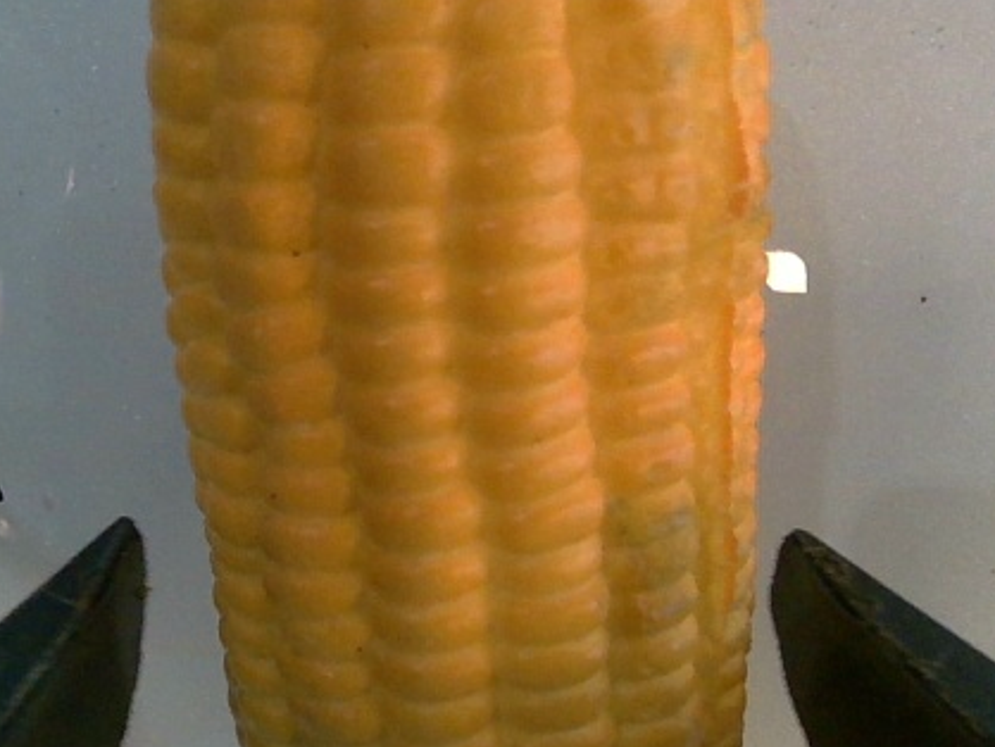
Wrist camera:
Q1. how far is the husked corn cob at pixel (465, 360) off the gripper line vertically in the hand cam
[inches] Answer in a sentence.
A1. Nudge it 1.4 inches up.

Q2. How far is the husked corn cob at pixel (465, 360) from me, looking through this camera (inches)? Tell me briefly.
A2. Roughly 2.6 inches from the viewpoint.

